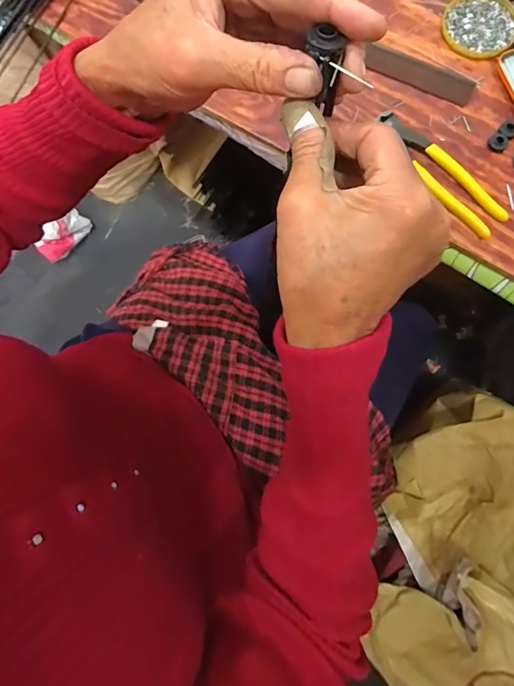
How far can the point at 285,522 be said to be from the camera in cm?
29.9

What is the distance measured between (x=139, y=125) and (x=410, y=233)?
180mm

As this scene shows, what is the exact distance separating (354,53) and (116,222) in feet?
4.073

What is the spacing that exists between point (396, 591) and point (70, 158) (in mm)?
678

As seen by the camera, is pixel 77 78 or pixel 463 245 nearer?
pixel 77 78

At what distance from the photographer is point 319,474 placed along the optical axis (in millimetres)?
262

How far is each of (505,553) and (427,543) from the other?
0.106 m

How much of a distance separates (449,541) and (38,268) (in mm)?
1182

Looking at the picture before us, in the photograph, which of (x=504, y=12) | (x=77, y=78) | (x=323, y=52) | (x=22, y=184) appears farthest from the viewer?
(x=504, y=12)

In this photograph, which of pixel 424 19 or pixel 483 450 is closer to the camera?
pixel 424 19

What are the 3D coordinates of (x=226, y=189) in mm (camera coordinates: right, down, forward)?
(-84, -449, 1216)

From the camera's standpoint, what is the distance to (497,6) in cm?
40.5

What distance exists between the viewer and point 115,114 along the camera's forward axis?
248 mm

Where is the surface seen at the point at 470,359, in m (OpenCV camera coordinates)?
(0.549, 0.029, 1.114)

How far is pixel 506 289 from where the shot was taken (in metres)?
0.431

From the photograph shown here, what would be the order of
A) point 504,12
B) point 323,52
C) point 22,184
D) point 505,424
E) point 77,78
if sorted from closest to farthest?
1. point 323,52
2. point 77,78
3. point 22,184
4. point 504,12
5. point 505,424

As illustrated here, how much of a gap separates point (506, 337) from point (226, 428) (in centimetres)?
88.6

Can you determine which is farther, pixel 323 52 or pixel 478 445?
pixel 478 445

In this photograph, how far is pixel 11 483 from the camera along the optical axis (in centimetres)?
24.5

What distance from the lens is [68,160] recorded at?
11.77 inches

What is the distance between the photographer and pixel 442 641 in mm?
683

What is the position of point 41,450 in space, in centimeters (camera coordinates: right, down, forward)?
(-10.8, 4.8, 26.7)

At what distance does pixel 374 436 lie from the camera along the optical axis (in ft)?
1.967
